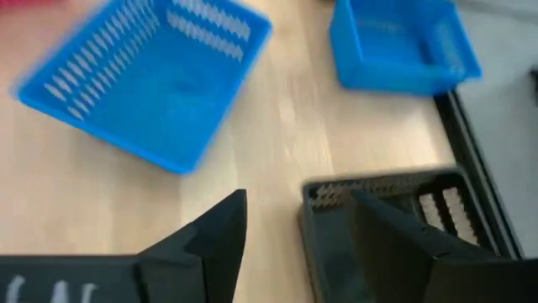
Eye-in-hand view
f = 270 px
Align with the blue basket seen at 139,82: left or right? left
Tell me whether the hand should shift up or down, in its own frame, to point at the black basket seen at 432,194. down
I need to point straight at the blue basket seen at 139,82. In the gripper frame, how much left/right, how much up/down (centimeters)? left by 12.6 cm and up by 3.0 cm
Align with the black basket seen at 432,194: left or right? right
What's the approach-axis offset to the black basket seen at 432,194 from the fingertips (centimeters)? 12.5 cm
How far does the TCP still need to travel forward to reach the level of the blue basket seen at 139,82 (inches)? 5.7 in
